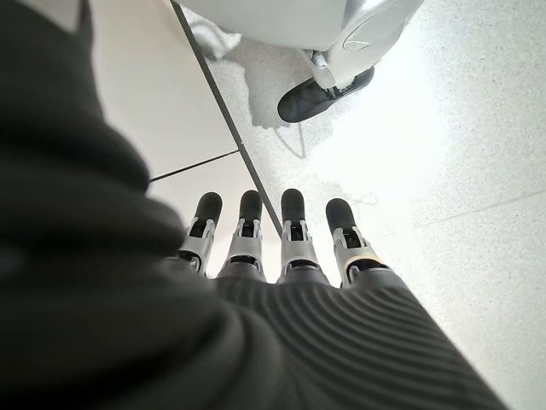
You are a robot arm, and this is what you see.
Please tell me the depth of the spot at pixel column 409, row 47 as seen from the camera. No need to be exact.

42 cm

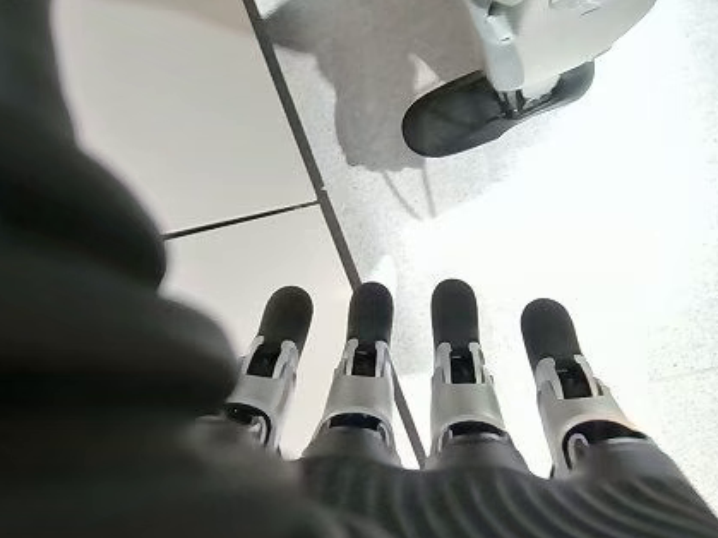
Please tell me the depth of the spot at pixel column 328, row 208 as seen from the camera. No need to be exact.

55 cm

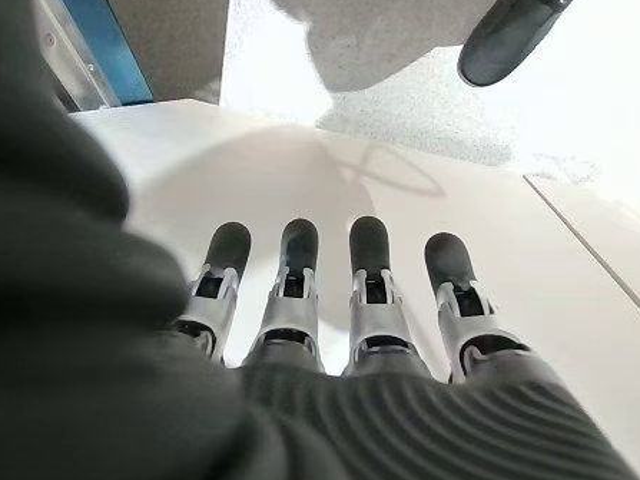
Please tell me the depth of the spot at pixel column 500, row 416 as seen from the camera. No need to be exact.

6 cm

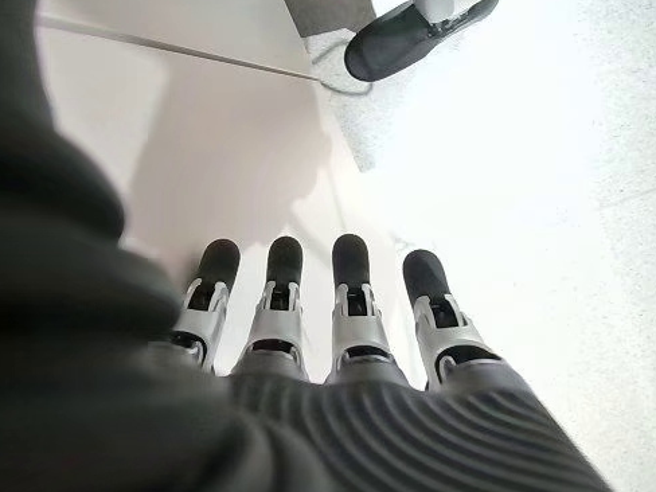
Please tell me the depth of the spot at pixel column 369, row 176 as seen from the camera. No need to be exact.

56 cm

